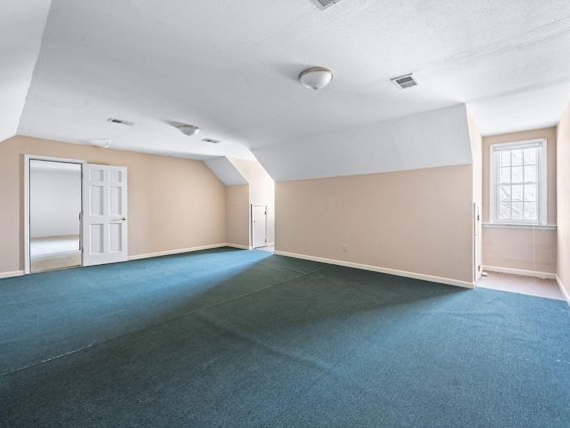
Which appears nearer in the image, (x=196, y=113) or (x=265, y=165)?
(x=196, y=113)

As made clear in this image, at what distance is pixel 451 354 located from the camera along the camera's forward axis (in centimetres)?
239

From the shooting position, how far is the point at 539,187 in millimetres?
4796

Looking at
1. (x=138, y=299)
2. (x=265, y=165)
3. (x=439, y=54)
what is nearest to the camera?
(x=439, y=54)

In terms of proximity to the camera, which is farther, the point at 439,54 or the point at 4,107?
the point at 4,107

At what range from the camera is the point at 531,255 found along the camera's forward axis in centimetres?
485

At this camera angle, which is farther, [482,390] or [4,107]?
[4,107]

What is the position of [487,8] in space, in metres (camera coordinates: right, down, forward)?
(1.32, -1.35, 1.84)

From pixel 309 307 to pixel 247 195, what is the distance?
4.91 metres

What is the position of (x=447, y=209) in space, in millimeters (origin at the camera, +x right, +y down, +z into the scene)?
(2530, -70, 4385)

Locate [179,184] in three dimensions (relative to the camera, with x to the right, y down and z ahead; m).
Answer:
(-2.83, -0.79, 7.24)

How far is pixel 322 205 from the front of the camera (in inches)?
238

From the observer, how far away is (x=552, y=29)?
6.88 ft

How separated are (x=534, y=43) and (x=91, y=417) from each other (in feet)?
13.6

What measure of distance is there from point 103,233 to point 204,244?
2591 millimetres

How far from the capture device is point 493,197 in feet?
17.0

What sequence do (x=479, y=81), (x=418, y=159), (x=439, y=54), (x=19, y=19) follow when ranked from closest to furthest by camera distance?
(x=19, y=19), (x=439, y=54), (x=479, y=81), (x=418, y=159)

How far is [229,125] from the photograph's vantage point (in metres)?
4.33

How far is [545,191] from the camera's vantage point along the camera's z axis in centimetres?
472

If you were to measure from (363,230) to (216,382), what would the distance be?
4.05 m

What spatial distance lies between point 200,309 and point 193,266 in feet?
8.00

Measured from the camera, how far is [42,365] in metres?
2.15

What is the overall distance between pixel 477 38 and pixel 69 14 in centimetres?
295
